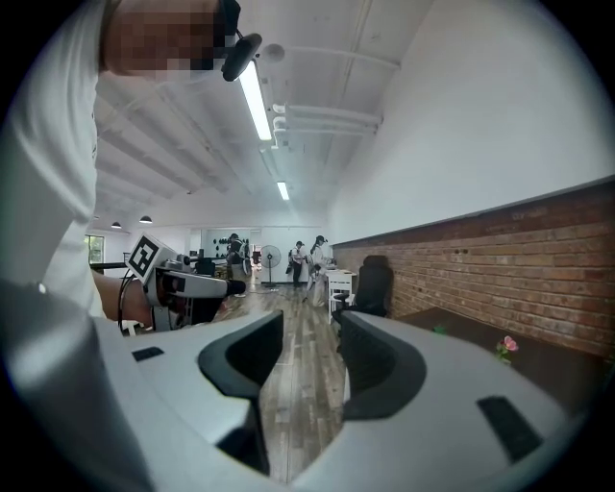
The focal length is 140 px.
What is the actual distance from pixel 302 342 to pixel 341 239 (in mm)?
2382

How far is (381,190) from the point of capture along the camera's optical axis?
62.45 inches

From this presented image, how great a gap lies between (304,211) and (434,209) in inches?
167.75

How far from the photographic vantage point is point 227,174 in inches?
138.86

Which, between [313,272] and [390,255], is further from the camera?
[313,272]

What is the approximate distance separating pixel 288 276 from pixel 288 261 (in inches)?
19.65

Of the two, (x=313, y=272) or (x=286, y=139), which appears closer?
(x=286, y=139)

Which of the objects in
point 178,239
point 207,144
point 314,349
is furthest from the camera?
point 178,239

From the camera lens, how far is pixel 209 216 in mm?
4248

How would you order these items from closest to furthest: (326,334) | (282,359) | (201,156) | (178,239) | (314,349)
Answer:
(282,359), (314,349), (326,334), (201,156), (178,239)

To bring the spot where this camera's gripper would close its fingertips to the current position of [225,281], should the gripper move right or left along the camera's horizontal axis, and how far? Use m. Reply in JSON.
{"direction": "left", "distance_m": 0.117}

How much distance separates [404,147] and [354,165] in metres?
1.473

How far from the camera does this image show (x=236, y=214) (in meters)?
4.444

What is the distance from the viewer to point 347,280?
7.146ft

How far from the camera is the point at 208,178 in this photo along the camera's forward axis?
347.9 cm

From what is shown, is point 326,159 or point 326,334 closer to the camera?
point 326,334

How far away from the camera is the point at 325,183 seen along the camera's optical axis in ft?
12.394

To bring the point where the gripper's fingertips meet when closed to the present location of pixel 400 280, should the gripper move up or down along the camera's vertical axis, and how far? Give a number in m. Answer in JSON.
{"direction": "down", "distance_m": 0.365}

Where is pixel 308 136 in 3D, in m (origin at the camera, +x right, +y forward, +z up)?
(-0.043, 2.178, 1.832)

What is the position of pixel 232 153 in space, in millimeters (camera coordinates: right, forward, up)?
(-1770, 2695, 2002)

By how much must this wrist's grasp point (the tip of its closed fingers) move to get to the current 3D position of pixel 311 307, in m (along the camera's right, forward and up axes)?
(0.016, 2.928, -1.385)

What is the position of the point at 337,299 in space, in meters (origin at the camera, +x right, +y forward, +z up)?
(0.385, 2.021, -0.827)

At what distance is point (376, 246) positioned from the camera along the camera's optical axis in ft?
6.711

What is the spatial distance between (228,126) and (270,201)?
2.813 m

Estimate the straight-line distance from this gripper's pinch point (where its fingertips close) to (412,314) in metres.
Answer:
1.151

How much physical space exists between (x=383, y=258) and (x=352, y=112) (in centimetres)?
182.7

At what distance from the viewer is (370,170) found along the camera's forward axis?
6.015 ft
